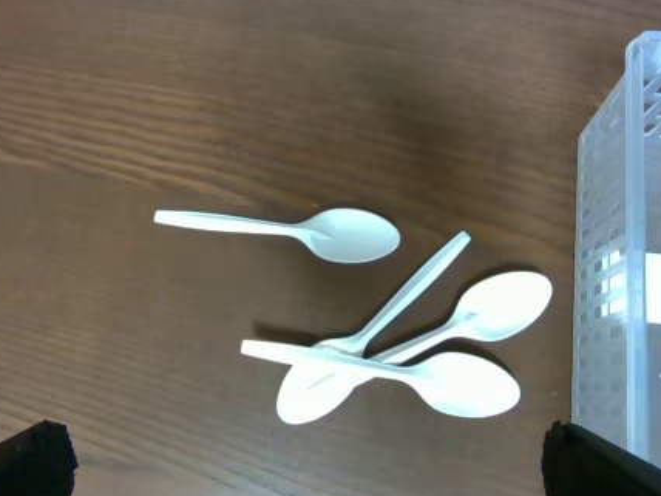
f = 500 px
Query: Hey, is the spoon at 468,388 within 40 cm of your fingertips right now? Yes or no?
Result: Yes.
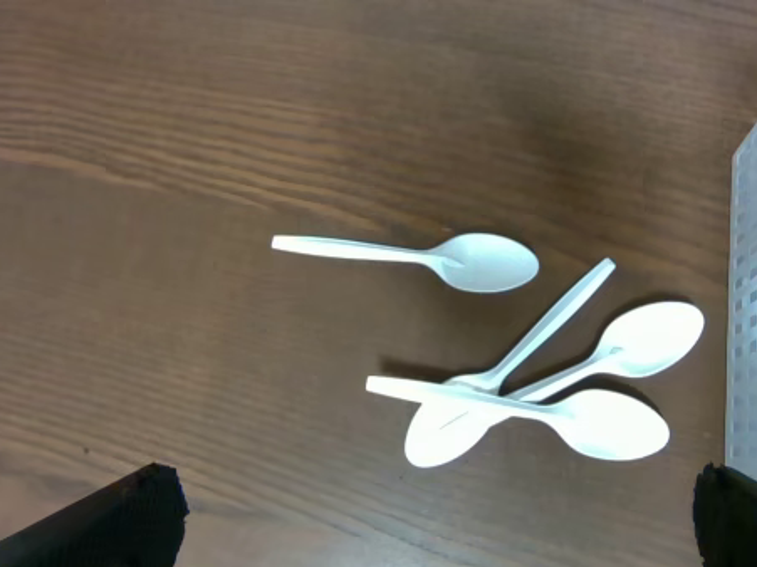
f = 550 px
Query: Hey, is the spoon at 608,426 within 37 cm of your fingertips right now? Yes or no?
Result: Yes.
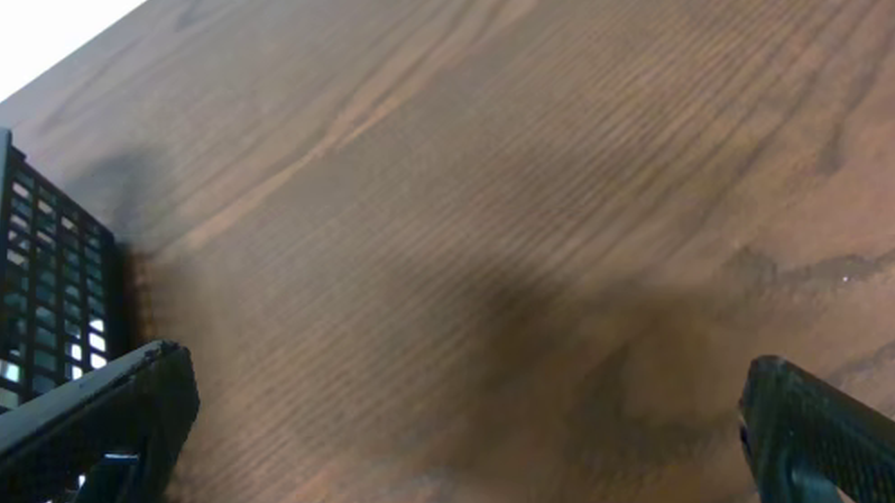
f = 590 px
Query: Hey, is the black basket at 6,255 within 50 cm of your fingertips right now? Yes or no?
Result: Yes.
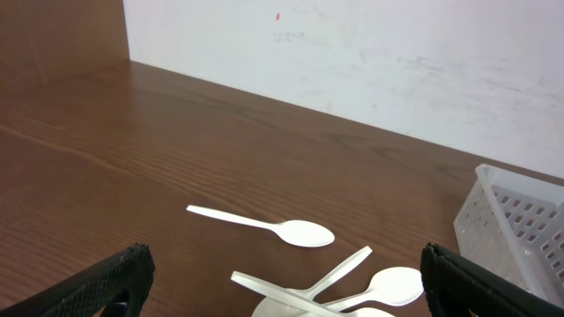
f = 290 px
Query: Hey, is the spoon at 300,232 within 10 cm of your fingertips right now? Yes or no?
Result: No.
